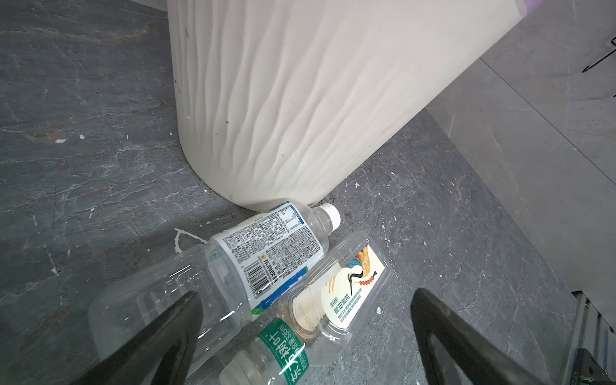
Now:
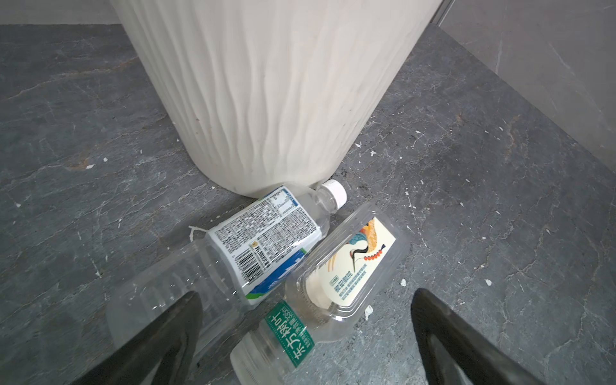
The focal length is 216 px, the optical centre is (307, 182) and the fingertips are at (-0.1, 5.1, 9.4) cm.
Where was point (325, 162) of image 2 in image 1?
[327, 187]
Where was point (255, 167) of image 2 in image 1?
[265, 180]
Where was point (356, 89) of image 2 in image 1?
[382, 130]
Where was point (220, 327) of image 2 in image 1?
[220, 343]
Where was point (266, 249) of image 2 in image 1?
[274, 263]
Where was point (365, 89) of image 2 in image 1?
[387, 131]
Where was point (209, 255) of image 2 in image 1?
[216, 263]
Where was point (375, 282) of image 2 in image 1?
[368, 306]
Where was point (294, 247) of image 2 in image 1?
[300, 264]
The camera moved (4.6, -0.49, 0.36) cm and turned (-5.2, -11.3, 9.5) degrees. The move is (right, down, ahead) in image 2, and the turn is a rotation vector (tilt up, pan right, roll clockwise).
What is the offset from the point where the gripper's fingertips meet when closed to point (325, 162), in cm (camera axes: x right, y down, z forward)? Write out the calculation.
Match in image 1: (327, 187)
Lens distortion: small
With the camera's turn undone = (327, 187) rotated by (5.2, 11.3, -9.5) degrees = (370, 160)
Disparity in x = 370 - 325 = 45 px
Pixels from centre = 370 - 307 = 63 px
Depth = (focal length * move right - pixels from centre * move ahead) / disparity = (216 * 4.6 - 63 * 0.36) / 45 = (993.6 - 22.68) / 45 = 970.92 / 45 = 21.6 cm
Right of the camera ~ 1.7 cm
Down from the camera ~ -1.8 cm
From the fingertips = (right, down, depth) - fingertips = (1.7, -1.8, 21.6) - (-0.1, 5.1, 9.4) = (1.8, -6.9, 12.2) cm
Would closing now pinch that exact spot? no
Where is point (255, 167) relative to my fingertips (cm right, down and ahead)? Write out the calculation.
Match in image 1: (265, 180)
Lens distortion: small
With the camera's turn undone = (265, 180) rotated by (5.2, 11.3, -9.5) degrees = (307, 164)
Disparity in x = 307 - 255 = 52 px
Pixels from centre = 307 - 307 = 0 px
Depth = (focal length * move right - pixels from centre * move ahead) / disparity = (216 * 4.6 - 0 * 0.36) / 52 = (993.6 - 0) / 52 = 993.6 / 52 = 19.1 cm
Right of the camera ~ -4.7 cm
Down from the camera ~ -1.2 cm
From the fingertips = (right, down, depth) - fingertips = (-4.7, -1.2, 19.1) - (-0.1, 5.1, 9.4) = (-4.6, -6.3, 9.7) cm
Would closing now pinch that exact spot? no
